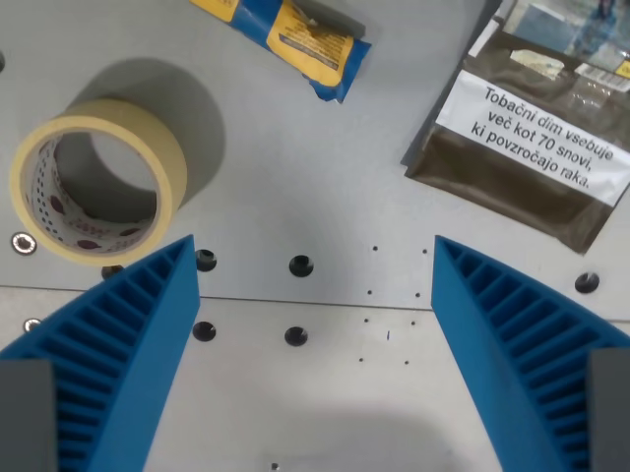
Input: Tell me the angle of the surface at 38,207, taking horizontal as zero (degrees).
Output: 89 degrees
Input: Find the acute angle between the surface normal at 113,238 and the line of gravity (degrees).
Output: 89 degrees
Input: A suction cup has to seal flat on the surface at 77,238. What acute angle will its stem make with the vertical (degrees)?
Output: 89 degrees
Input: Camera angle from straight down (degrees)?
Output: 24 degrees
